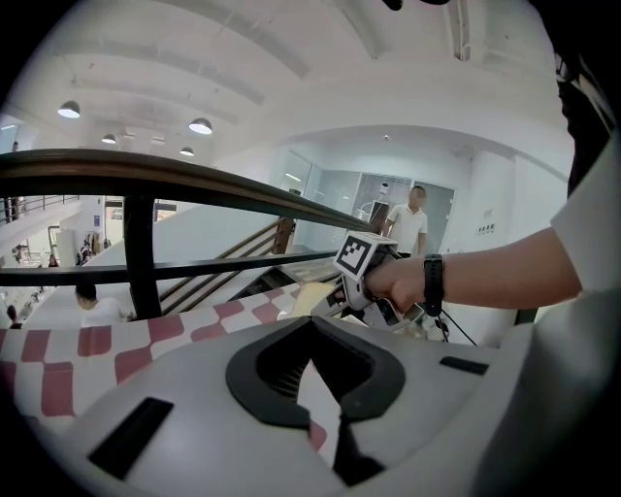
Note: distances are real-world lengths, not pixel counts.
As the crow flies, pixel (x=429, y=181) to pixel (x=391, y=174) is 3 ft.
Of pixel (x=388, y=126) and pixel (x=250, y=127), the shallower in depth is pixel (x=388, y=126).
distance from pixel (x=388, y=126) to pixel (x=323, y=172) is roughly 10 ft
For pixel (x=438, y=186) versus pixel (x=193, y=251), the deeper object is pixel (x=438, y=186).
Taking depth into account, pixel (x=250, y=127) and pixel (x=438, y=186) are 16 ft apart.
By my estimate, pixel (x=429, y=181) is 8 ft from the camera.
The z-distance from the camera to pixel (x=323, y=172) is 13 ft.
The depth at pixel (x=391, y=174) is 10 ft.
